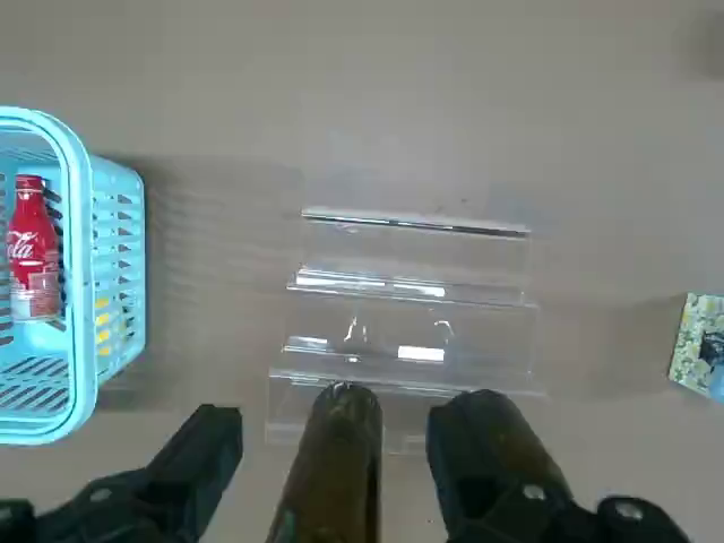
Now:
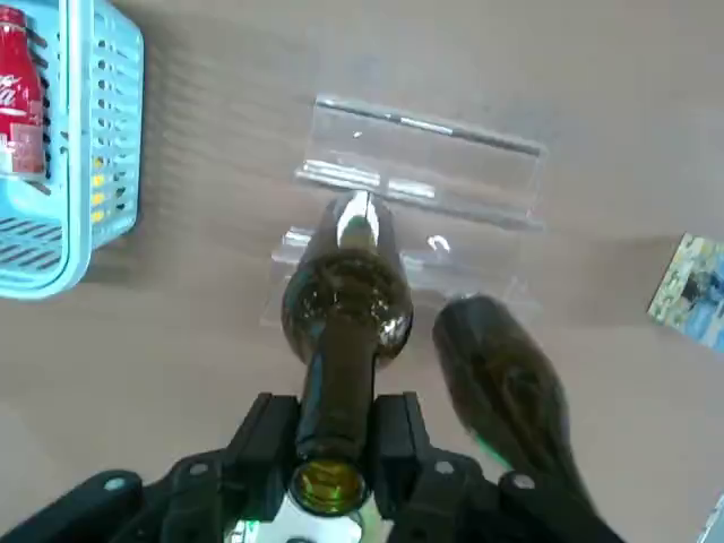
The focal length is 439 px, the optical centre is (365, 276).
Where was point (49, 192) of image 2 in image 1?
[64, 328]
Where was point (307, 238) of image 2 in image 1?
[308, 343]
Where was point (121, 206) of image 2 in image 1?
[131, 334]
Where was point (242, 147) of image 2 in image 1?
[239, 265]
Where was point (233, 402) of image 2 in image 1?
[252, 517]
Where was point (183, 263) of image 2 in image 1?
[192, 380]
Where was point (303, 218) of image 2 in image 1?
[301, 325]
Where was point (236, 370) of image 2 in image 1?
[253, 483]
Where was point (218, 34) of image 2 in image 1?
[209, 169]
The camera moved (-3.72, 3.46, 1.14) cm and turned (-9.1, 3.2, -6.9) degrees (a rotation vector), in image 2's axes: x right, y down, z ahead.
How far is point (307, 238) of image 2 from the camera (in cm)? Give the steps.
Same point in image 1: (308, 343)
Lens distortion: small
Without the rotation = (308, 343) rotated by (9.1, -3.2, 6.9) degrees = (280, 264)
Disparity in x = 280 − 307 = -27 px
Pixels from centre = 280 − 365 = -85 px
Depth = (focal length × move right − pixels from centre × move ahead) ÷ disparity = (439 × (-3.72) − (-85) × 1.14) ÷ (-27) = (-1633.08 − (-96.9)) ÷ (-27) = -1536.18 ÷ (-27) = 56.9 cm
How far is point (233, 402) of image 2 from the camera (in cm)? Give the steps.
Same point in image 1: (252, 517)
Lens distortion: small
Without the rotation = (252, 517) rotated by (9.1, -3.2, 6.9) degrees = (211, 421)
Disparity in x = 211 − 233 = -22 px
Pixels from centre = 211 − 365 = -154 px
Depth = (focal length × move right − pixels from centre × move ahead) ÷ disparity = (439 × (-3.72) − (-154) × 1.14) ÷ (-22) = (-1633.08 − (-175.56)) ÷ (-22) = -1457.52 ÷ (-22) = 66.3 cm
